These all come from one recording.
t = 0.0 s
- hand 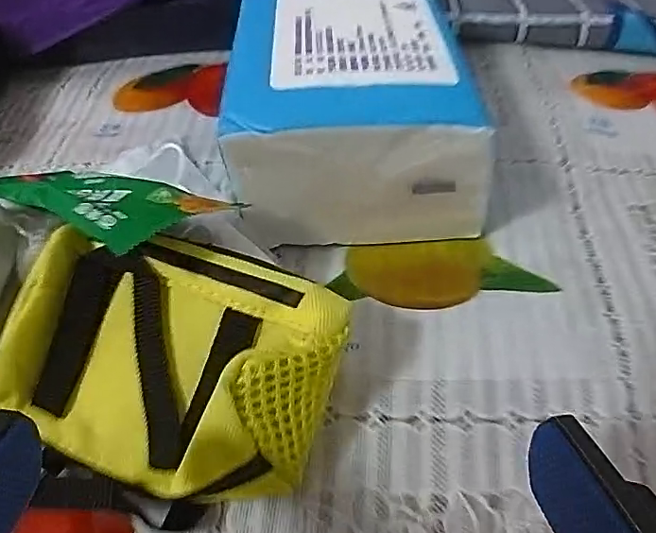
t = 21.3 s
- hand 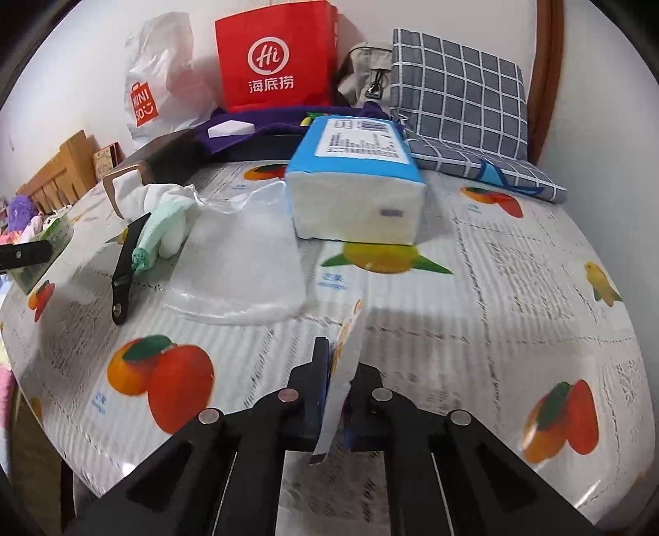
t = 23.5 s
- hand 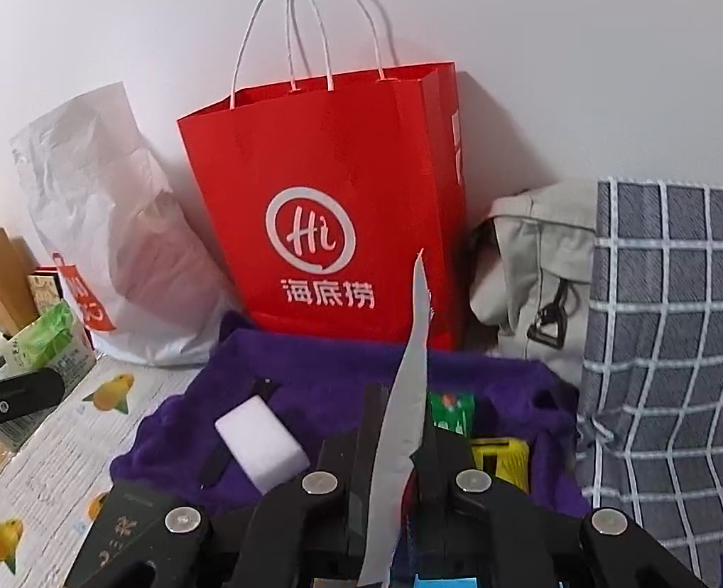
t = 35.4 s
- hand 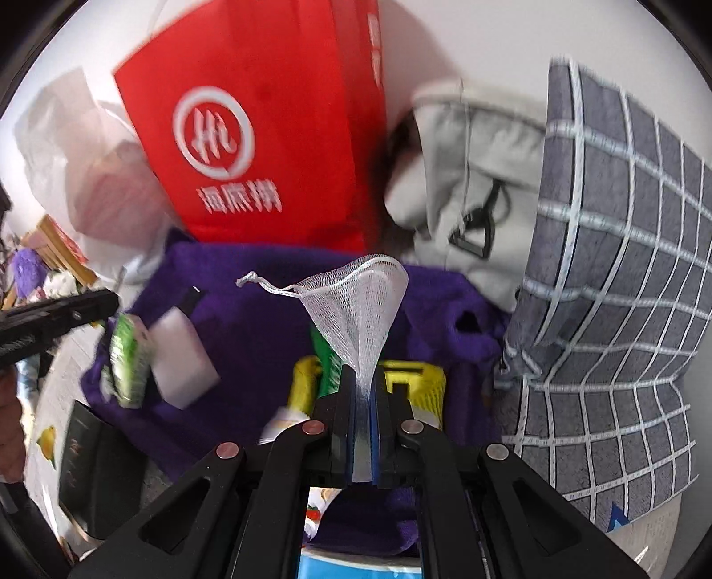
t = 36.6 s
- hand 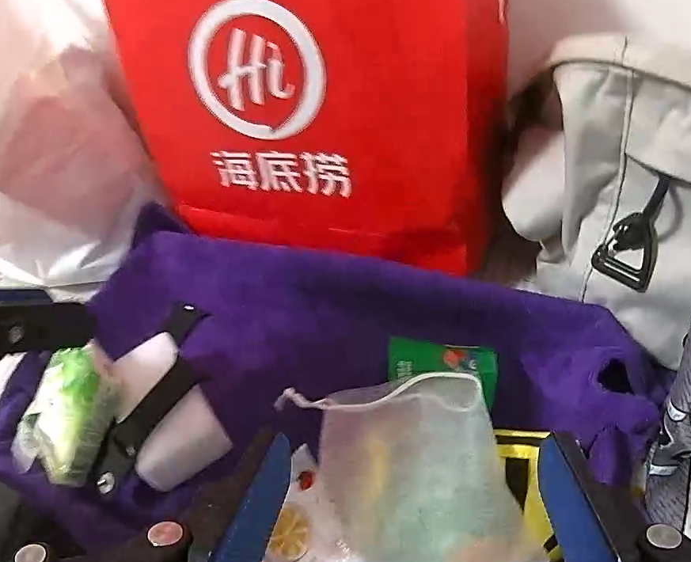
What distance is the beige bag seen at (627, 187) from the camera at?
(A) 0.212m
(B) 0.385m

(A) 0.212m

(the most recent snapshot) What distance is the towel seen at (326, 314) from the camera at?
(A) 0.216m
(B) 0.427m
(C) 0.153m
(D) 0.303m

(D) 0.303m

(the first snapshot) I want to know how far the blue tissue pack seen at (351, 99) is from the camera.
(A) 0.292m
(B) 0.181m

(B) 0.181m

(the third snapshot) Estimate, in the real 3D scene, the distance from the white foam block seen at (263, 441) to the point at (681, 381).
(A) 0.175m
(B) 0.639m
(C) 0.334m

(C) 0.334m

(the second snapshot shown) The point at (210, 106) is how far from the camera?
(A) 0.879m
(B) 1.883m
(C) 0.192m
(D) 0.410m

(D) 0.410m

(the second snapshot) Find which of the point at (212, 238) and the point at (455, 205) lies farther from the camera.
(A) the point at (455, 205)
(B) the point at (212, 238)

(A) the point at (455, 205)

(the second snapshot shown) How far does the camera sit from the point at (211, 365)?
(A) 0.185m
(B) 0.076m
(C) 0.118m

(C) 0.118m

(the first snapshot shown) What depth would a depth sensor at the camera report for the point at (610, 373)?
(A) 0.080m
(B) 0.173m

(B) 0.173m

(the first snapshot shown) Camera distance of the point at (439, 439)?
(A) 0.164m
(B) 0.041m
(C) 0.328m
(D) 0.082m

(A) 0.164m

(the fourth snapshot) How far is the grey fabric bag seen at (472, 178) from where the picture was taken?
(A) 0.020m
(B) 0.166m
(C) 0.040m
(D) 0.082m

(B) 0.166m

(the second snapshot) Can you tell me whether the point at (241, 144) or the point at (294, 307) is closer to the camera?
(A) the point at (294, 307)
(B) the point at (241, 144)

(A) the point at (294, 307)

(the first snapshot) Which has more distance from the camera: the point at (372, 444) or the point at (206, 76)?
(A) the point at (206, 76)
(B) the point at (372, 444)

(A) the point at (206, 76)

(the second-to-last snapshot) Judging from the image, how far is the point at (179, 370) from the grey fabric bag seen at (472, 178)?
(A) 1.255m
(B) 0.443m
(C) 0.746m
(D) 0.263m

(D) 0.263m

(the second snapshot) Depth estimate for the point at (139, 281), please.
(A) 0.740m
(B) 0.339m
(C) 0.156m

(C) 0.156m

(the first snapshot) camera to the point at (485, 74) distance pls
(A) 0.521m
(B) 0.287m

(B) 0.287m

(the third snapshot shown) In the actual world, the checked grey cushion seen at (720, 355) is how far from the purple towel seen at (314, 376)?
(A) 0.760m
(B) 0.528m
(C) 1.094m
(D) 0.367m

(D) 0.367m

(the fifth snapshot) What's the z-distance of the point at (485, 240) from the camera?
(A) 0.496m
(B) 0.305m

(B) 0.305m

